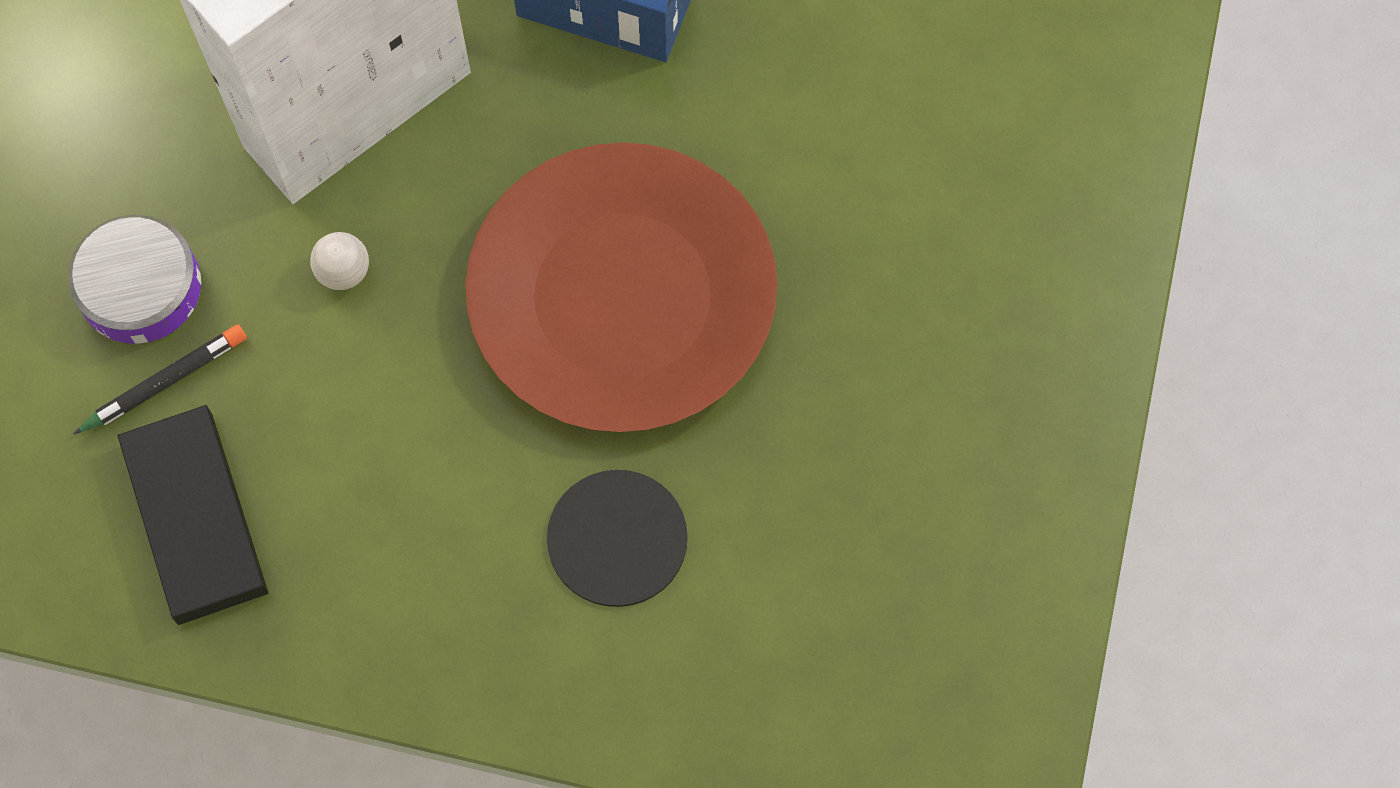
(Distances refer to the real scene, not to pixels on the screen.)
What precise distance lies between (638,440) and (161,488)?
318 mm

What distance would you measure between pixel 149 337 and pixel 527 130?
0.301 meters

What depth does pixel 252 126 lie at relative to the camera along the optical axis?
59.58 inches

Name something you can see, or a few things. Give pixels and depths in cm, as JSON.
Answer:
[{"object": "ball", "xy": [339, 261], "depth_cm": 154.5}, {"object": "marker", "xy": [164, 378], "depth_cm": 154.5}]

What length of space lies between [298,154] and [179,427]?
201 millimetres

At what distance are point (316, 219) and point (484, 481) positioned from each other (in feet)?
0.749

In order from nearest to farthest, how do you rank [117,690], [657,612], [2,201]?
[657,612] → [2,201] → [117,690]

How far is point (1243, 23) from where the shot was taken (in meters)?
2.577

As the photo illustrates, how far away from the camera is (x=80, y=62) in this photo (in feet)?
5.371

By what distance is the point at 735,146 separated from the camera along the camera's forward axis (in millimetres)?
1616

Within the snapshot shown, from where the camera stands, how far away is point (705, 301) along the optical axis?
157.3 centimetres

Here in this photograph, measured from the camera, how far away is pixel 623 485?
1.529m

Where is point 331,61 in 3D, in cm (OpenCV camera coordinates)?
(-24.0, -21.6, 148.1)

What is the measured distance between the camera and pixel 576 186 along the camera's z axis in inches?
62.62

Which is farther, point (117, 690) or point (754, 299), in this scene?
point (117, 690)

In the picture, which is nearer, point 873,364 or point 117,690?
point 873,364

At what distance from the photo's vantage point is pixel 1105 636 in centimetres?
149.9

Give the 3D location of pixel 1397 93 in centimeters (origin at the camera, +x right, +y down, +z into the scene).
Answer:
(78.0, -33.6, 254.8)
